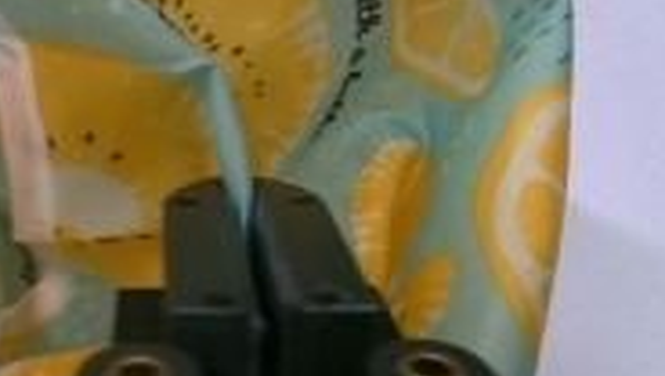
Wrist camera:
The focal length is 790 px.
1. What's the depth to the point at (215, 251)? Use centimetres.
about 8.8 cm
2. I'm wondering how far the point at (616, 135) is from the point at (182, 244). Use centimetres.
about 18.0 cm
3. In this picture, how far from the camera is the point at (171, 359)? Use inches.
about 2.7 in
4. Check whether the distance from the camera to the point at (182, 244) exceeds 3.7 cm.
yes
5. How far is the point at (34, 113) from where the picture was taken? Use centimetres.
about 11.4 cm
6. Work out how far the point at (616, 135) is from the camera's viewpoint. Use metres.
about 0.241 m
